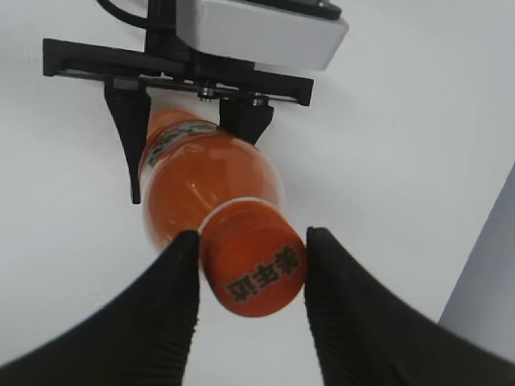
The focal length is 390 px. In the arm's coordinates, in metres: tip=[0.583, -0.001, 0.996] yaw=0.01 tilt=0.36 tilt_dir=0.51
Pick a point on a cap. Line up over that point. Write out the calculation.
Cap: pixel (253, 260)
Spot straight below the gripper: (255, 260)
Offset right in the picture ~ -0.005 m
Offset up in the picture ~ 0.006 m
Picture right, in the arm's axes = (cos(yaw), sin(yaw)) = (cos(0.01), sin(0.01)) = (1.000, 0.010)
Picture up, in the arm's axes = (-sin(yaw), cos(yaw)) = (-0.010, 1.000)
Move = offset right * picture right + offset up * picture up = -0.005 * (1.000, 0.010) + 0.006 * (-0.010, 1.000) = (-0.005, 0.006) m
New position = tip + move = (0.583, -0.001) + (-0.005, 0.006) = (0.578, 0.005) m
Distance to move = sqrt((-0.005)**2 + 0.006**2) = 0.008 m
Lined up already (within 0.02 m)? 0.008 < 0.02, so yes
